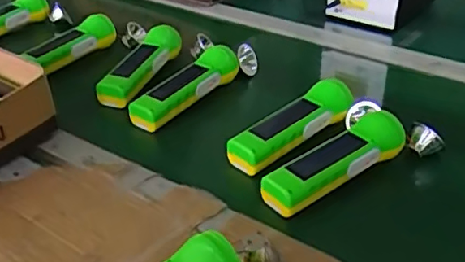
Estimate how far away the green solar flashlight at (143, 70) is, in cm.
77.5
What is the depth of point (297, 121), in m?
0.60
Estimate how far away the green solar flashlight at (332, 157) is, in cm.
56.3
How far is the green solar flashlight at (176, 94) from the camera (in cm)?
72.3
